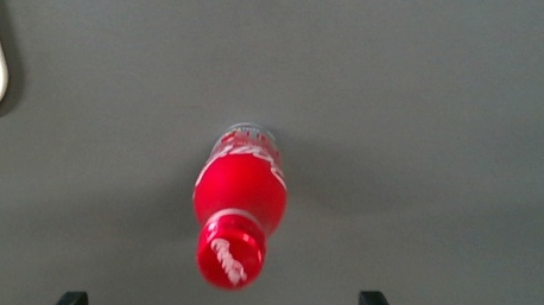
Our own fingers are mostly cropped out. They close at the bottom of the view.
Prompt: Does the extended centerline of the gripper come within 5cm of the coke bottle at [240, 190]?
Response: yes

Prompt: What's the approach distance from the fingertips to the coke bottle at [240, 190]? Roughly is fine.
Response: about 5cm

